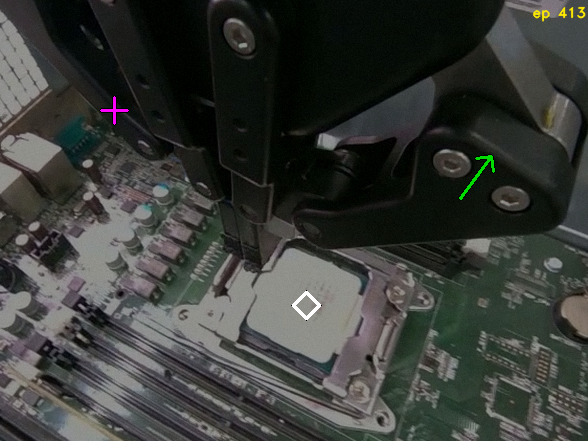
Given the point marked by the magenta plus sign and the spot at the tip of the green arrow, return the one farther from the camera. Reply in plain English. Comparing how far the point marked by the magenta plus sign and the spot at the tip of the green arrow are from the camera, the farther is the point marked by the magenta plus sign.
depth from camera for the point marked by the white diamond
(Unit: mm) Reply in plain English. The point marked by the white diamond appears at a camera distance of 181 millimetres.
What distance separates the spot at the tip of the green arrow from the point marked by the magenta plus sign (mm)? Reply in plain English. As the crow flies, the spot at the tip of the green arrow to the point marked by the magenta plus sign is 89 millimetres.
